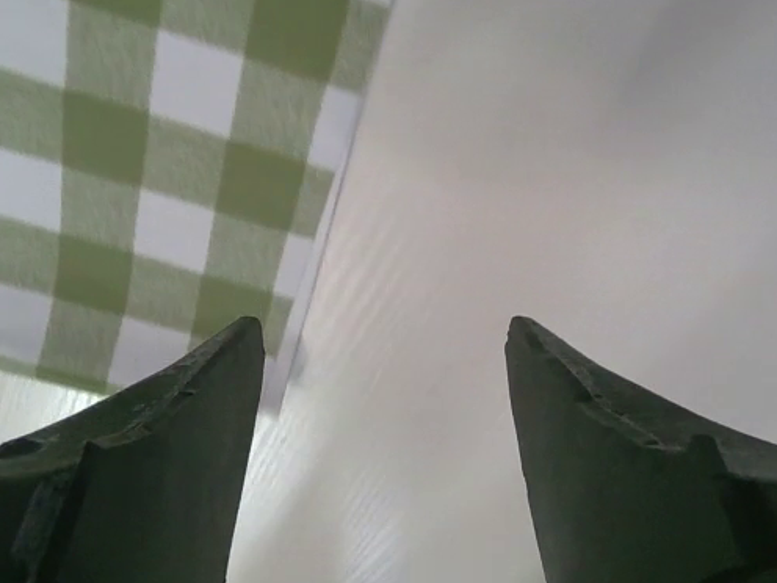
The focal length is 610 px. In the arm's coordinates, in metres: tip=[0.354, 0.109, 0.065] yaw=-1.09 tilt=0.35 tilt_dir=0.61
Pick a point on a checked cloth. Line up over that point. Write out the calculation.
Checked cloth: pixel (129, 63)
Going straight down, the gripper lands at: (391, 222)
Gap right in the picture ≈ -0.074 m
Gap up in the picture ≈ 0.050 m
Picture right, in the arm's axes = (cos(yaw), sin(yaw)) = (cos(-1.09), sin(-1.09)) = (0.462, -0.887)
Picture up, in the arm's axes = (-sin(yaw), cos(yaw)) = (0.887, 0.462)
Move = gap right * picture right + gap up * picture up = -0.074 * (0.462, -0.887) + 0.050 * (0.887, 0.462) = (0.010, 0.089) m
Target = tip + move = (0.354, 0.109) + (0.010, 0.089) = (0.364, 0.198) m
Distance to move = sqrt(0.010^2 + 0.089^2) = 0.090 m
Lined up to begin with (within 0.02 m)? 0.090 >= 0.02, so no
